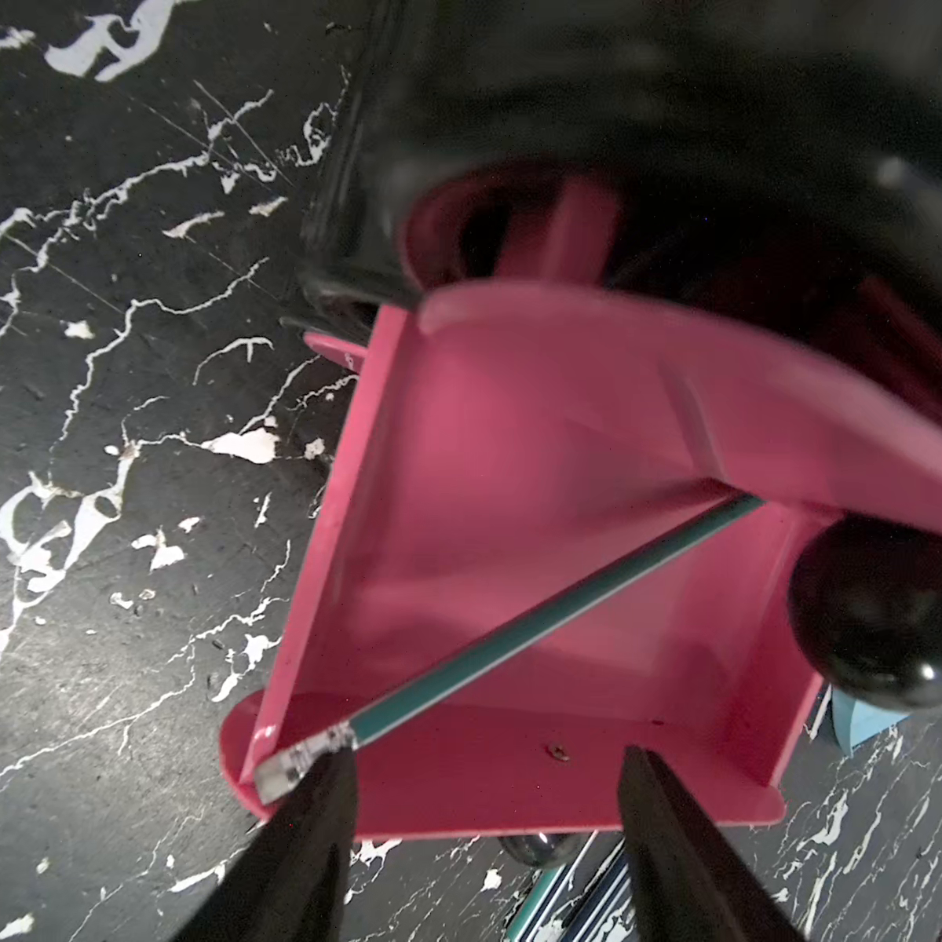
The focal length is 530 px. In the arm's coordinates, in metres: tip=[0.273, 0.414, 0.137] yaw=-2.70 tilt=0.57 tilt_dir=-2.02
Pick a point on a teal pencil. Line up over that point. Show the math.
Teal pencil: pixel (543, 618)
Spot straight below the gripper: (444, 707)
Gap right in the image ≈ 0.026 m
Gap up in the image ≈ 0.014 m
Image right, in the arm's axes = (cos(yaw), sin(yaw)) = (cos(-2.70), sin(-2.70)) = (-0.904, -0.427)
Image up, in the arm's axes = (-sin(yaw), cos(yaw)) = (0.427, -0.904)
Move = gap right · image right + gap up · image up = 0.026 · (-0.904, -0.427) + 0.014 · (0.427, -0.904) = (-0.018, -0.024) m
Goal = tip + move = (0.273, 0.414) + (-0.018, -0.024) = (0.255, 0.390) m
Length of the move = √((-0.018)² + (-0.024)²) = 0.030 m
Lined up before moving (within 0.02 m)? 0.030 ≥ 0.02, so no
